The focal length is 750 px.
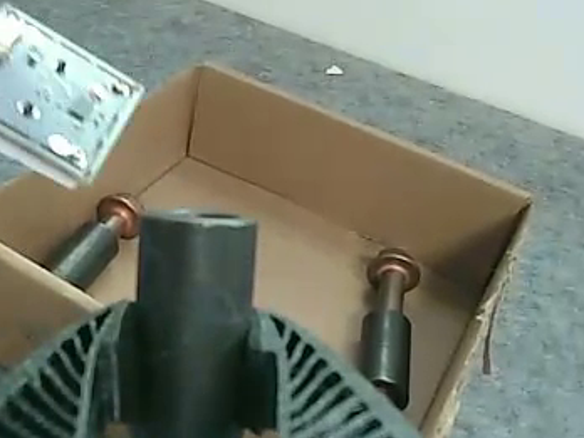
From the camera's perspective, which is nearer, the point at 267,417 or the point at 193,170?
the point at 267,417

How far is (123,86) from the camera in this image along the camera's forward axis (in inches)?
7.14

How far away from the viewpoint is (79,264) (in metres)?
0.275

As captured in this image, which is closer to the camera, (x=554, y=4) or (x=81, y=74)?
(x=81, y=74)

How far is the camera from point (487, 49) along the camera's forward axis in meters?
0.456

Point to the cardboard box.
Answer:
(482, 282)

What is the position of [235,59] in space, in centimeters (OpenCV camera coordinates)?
(-3.4, -9.8, 46.0)

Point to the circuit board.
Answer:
[34,89]

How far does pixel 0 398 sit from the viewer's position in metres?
0.095

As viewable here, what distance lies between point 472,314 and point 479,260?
0.022m

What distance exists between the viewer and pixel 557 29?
1.425 feet

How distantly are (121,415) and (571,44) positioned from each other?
1.277ft

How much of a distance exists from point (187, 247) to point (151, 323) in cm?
1.4

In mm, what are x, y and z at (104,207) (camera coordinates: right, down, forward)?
(-76, -5, 303)

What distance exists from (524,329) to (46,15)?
33.2cm

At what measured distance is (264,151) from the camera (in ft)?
1.126

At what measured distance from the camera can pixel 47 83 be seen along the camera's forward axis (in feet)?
0.554

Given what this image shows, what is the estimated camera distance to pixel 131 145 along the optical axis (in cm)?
31.2

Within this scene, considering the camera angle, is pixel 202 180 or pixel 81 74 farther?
pixel 202 180
